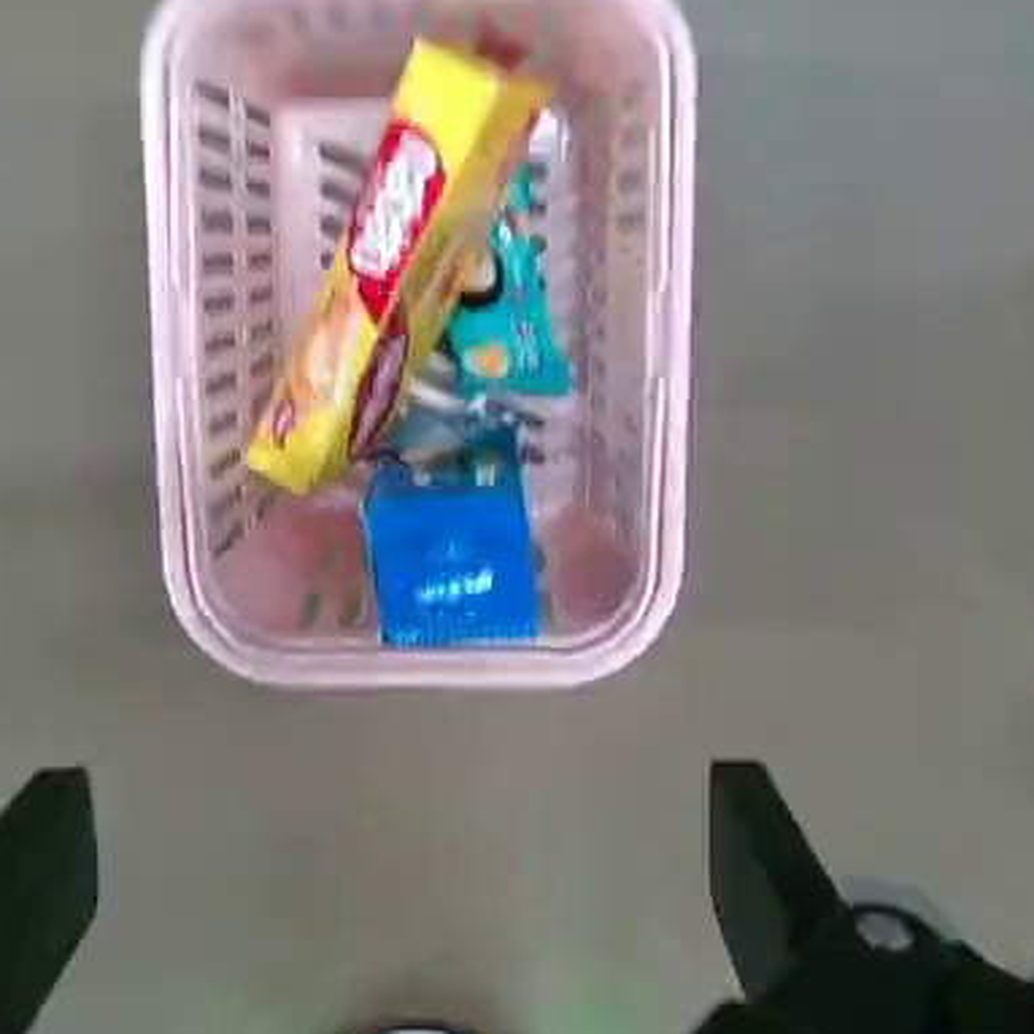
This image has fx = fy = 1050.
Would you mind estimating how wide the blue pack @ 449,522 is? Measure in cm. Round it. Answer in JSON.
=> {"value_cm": 6}
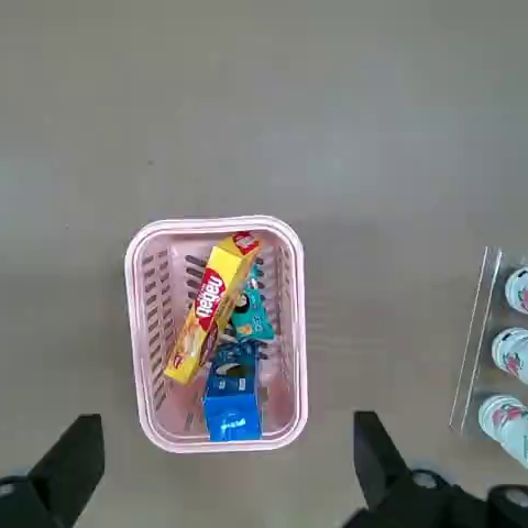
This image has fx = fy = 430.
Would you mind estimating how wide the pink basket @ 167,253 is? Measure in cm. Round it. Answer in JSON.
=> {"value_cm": 20}
